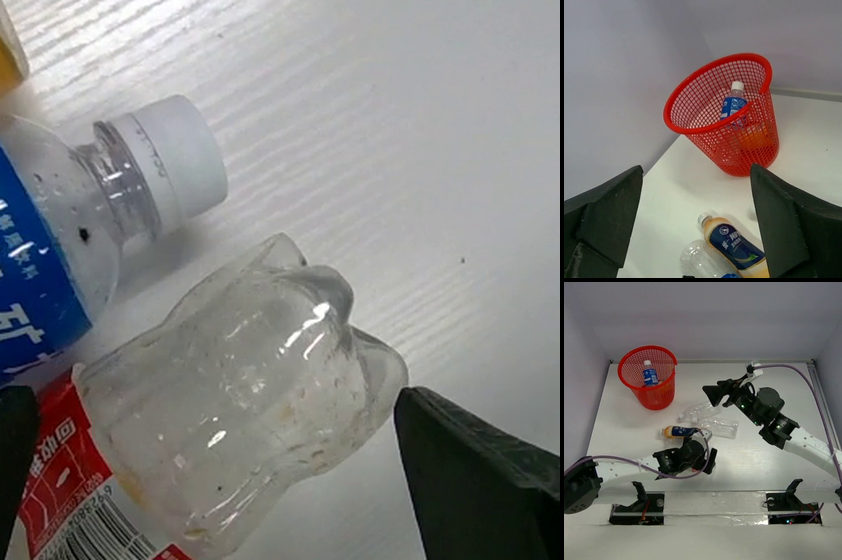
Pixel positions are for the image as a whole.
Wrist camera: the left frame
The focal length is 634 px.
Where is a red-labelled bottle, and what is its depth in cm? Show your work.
Position in the image: (203, 433)
Edge pixels: (72, 369), (228, 554)
Size in pixels = sqrt((228 - 72)^2 + (554 - 369)^2) = 242 px
True size ≈ 5.7 cm
Distance = focal length * true size / size in pixels = 634 * 5.7 / 242 = 14.9 cm
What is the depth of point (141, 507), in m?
0.14
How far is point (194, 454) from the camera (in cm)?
13.8
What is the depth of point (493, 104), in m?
0.21
